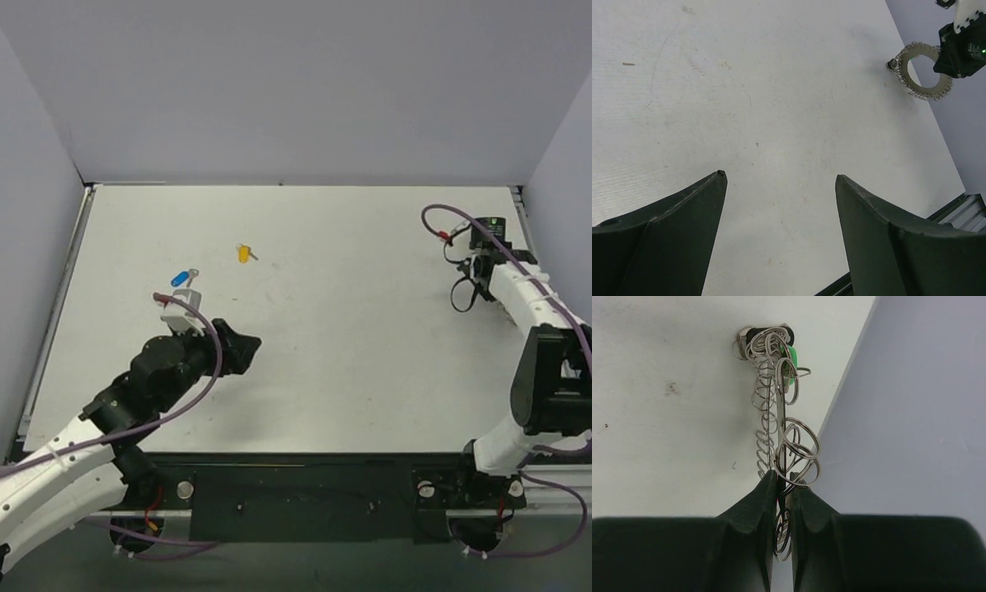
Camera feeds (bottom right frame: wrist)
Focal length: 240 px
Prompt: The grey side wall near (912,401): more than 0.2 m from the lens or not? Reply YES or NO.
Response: YES

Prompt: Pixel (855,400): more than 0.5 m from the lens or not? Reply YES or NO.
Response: NO

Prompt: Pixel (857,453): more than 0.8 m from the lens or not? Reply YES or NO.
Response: NO

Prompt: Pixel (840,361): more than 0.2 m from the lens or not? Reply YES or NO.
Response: YES

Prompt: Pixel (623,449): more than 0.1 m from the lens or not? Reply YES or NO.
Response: YES

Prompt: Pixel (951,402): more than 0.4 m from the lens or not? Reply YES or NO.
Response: NO

